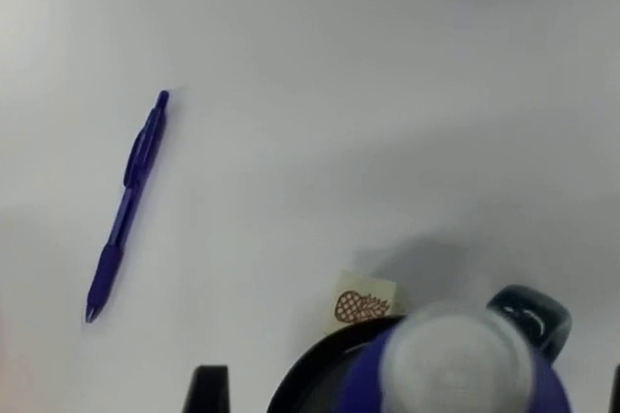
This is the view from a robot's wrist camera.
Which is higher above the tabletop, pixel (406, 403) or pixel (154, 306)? pixel (406, 403)
